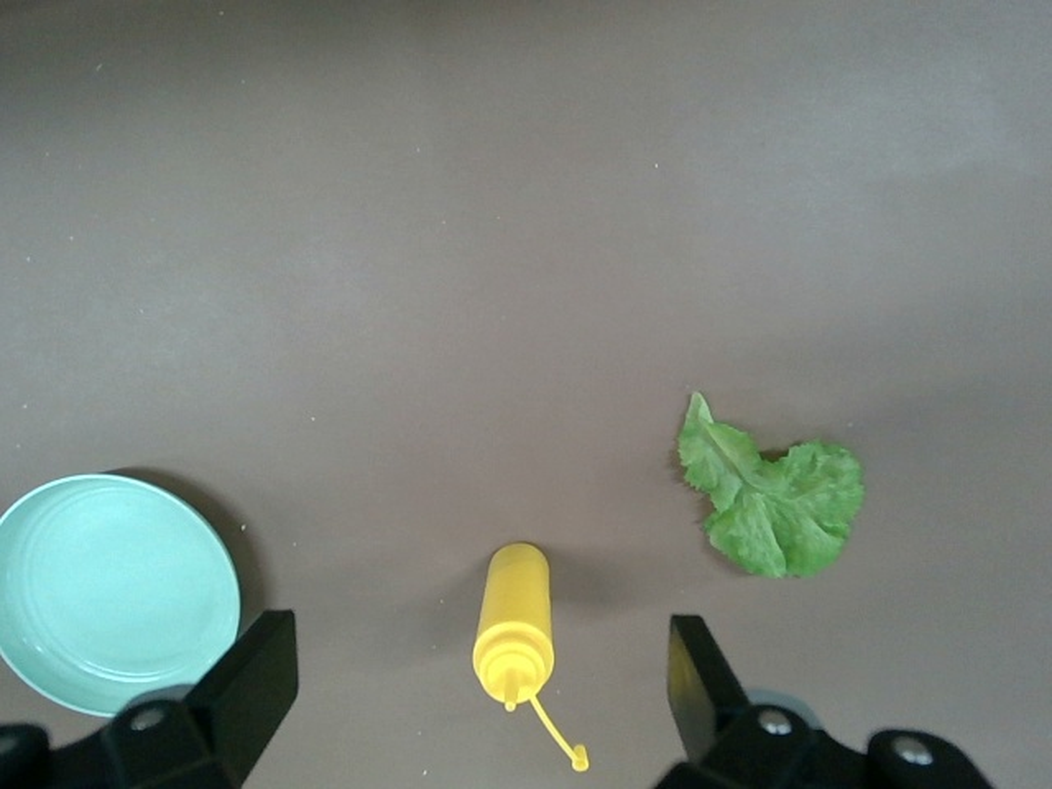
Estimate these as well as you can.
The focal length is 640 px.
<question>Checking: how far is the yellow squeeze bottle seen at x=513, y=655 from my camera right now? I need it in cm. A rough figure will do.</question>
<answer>36 centimetres.</answer>
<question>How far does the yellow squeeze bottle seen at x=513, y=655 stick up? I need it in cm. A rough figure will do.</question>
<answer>I'd say 15 centimetres.</answer>
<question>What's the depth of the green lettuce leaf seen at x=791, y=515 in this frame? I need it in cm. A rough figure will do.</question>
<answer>The green lettuce leaf seen at x=791, y=515 sits about 49 centimetres away.</answer>
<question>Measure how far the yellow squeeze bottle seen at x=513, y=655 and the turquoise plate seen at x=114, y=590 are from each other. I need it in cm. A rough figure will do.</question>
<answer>Around 36 centimetres, point to point.</answer>
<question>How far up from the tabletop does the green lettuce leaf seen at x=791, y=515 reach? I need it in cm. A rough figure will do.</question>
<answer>It's 2 centimetres tall.</answer>
